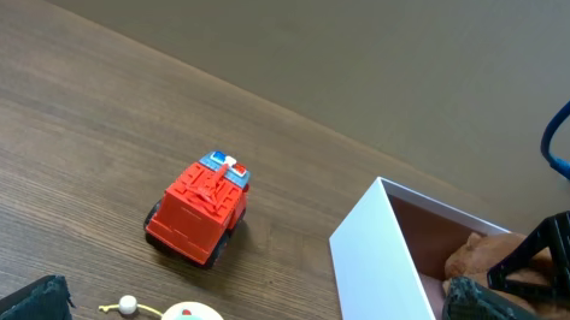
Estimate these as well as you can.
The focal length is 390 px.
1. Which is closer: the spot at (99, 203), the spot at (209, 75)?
the spot at (99, 203)
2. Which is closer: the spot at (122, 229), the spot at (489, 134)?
the spot at (122, 229)
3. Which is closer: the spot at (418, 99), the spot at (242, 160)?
the spot at (242, 160)
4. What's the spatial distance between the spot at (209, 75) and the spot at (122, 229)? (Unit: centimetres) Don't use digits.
thirty-five centimetres
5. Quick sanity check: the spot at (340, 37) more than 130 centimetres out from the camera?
no
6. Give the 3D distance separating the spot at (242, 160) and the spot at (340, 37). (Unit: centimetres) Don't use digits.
twenty-five centimetres
